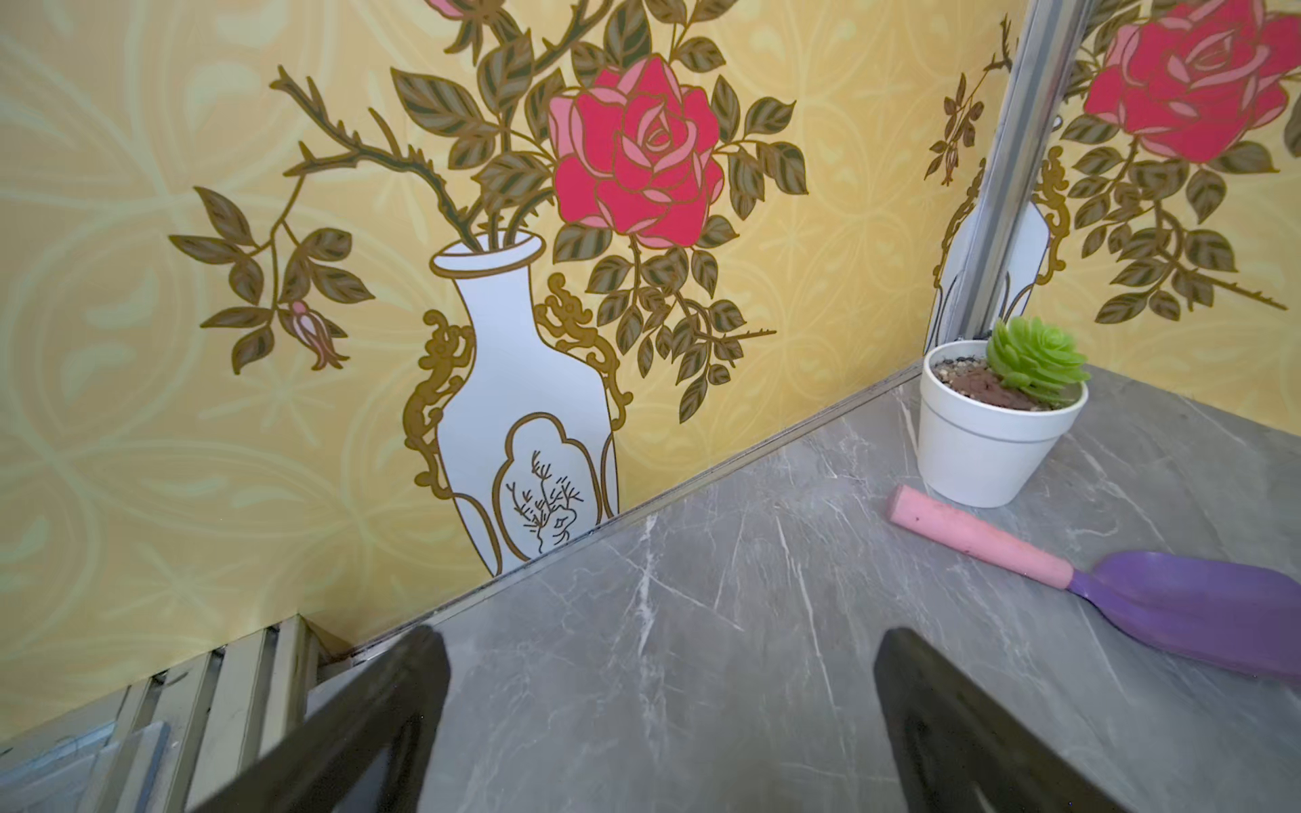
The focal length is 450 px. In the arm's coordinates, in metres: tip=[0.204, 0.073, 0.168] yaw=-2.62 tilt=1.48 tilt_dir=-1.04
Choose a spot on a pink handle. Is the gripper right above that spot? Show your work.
Pink handle: at (984, 541)
Where the gripper would land: below the picture
Error right in the picture ~ 0.197 m
Error up in the picture ~ 0.140 m
Picture right, in the arm's axes = (cos(yaw), sin(yaw)) = (cos(-2.62), sin(-2.62)) = (-0.867, -0.498)
Picture up, in the arm's axes = (-sin(yaw), cos(yaw)) = (0.498, -0.867)
Move = error right * picture right + error up * picture up = 0.197 * (-0.867, -0.498) + 0.140 * (0.498, -0.867) = (-0.101, -0.219) m
New position = tip + move = (0.204, 0.073) + (-0.101, -0.219) = (0.103, -0.146) m
Distance to move = sqrt((-0.101)**2 + (-0.219)**2) = 0.241 m
Lined up (within 0.02 m)? 0.241 >= 0.02, so no
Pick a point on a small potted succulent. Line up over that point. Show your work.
Small potted succulent: at (996, 416)
Where the gripper would land: below the picture
Error right in the picture ~ 0.208 m
Error up in the picture ~ 0.178 m
Picture right, in the arm's axes = (cos(yaw), sin(yaw)) = (cos(-2.62), sin(-2.62)) = (-0.867, -0.498)
Picture up, in the arm's axes = (-sin(yaw), cos(yaw)) = (0.498, -0.867)
Move = error right * picture right + error up * picture up = 0.208 * (-0.867, -0.498) + 0.178 * (0.498, -0.867) = (-0.092, -0.258) m
New position = tip + move = (0.204, 0.073) + (-0.092, -0.258) = (0.112, -0.185) m
Distance to move = sqrt((-0.092)**2 + (-0.258)**2) = 0.274 m
Already lined up (within 0.02 m)? 0.274 >= 0.02, so no
